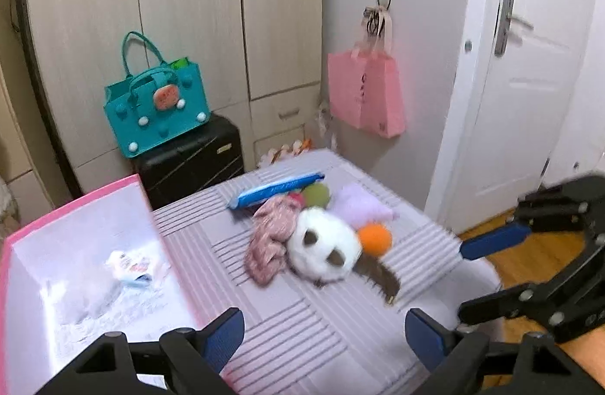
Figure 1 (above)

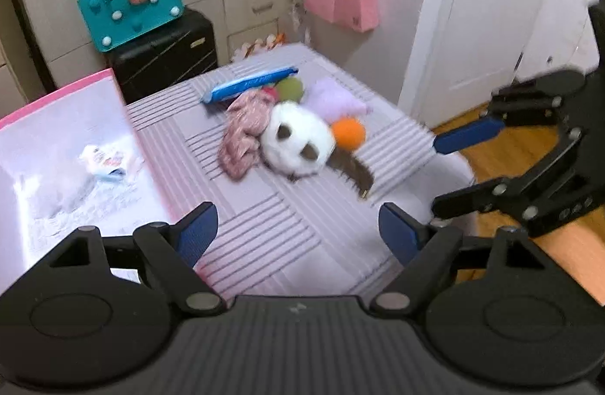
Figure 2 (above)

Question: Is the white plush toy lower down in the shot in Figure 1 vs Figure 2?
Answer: Yes.

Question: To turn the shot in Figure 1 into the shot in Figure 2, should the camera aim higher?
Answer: No.

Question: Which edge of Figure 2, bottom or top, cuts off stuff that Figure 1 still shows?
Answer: Top.

